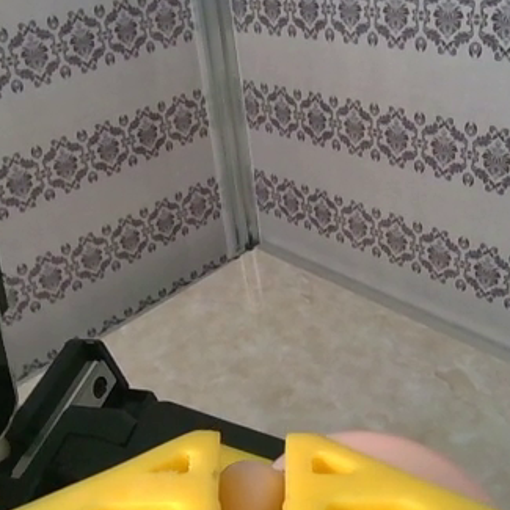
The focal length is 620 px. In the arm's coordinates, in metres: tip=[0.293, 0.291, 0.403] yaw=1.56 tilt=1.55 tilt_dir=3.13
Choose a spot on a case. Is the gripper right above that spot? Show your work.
Case: pixel (416, 459)
Where the gripper would land: below the picture
Offset right in the picture ≈ 0.029 m
Offset up in the picture ≈ 0.016 m
Picture right, in the arm's axes = (cos(yaw), sin(yaw)) = (cos(1.56), sin(1.56)) = (0.011, 1.000)
Picture up, in the arm's axes = (-sin(yaw), cos(yaw)) = (-1.000, 0.011)
Move = offset right · picture right + offset up · picture up = 0.029 · (0.011, 1.000) + 0.016 · (-1.000, 0.011) = (-0.016, 0.029) m
Goal = tip + move = (0.293, 0.291) + (-0.016, 0.029) = (0.277, 0.320) m
Distance to move = √((-0.016)² + 0.029²) = 0.033 m
Lined up (within 0.02 m)? 0.033 ≥ 0.02, so no
